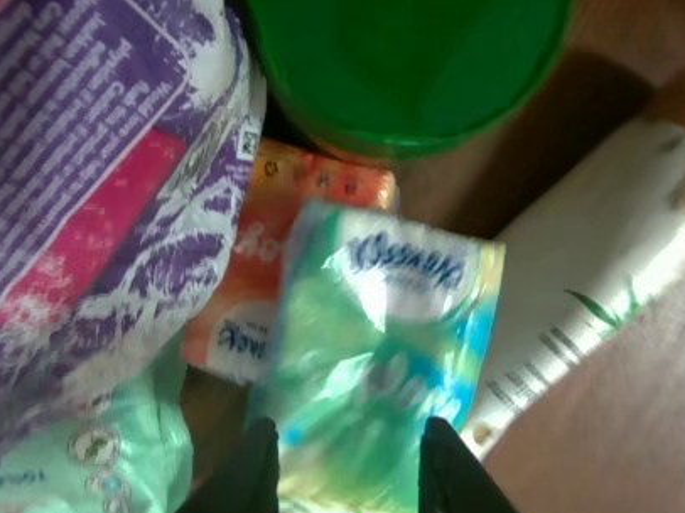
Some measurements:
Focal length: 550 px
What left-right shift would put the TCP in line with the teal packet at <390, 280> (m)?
From here, 0.01 metres right.
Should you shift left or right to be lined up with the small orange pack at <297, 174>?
Left, I think.
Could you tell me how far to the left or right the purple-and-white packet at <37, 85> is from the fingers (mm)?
That's 36 millimetres left.
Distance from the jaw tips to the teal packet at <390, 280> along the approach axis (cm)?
4 centimetres.
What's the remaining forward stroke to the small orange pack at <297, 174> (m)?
It's 0.08 metres.
